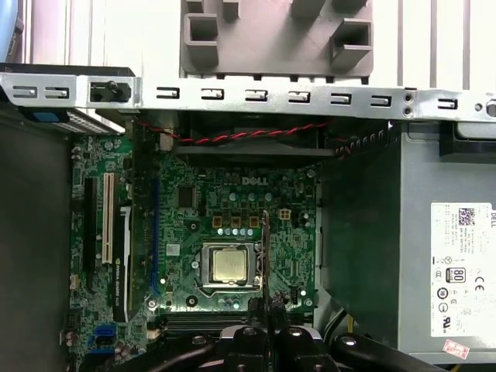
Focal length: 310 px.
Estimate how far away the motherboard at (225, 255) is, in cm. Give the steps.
Real size ≈ 24.4 cm
Endpoints: (70, 248), (314, 259)
Apparent size = sqrt((314 - 70)^2 + (259 - 248)^2) = 244 px
Distance from the camera = focal length * real size / apparent size = 310 * 24.4 / 244 = 31.0 cm
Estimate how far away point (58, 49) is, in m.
0.312
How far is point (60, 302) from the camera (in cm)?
28.6
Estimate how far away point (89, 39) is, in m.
0.316
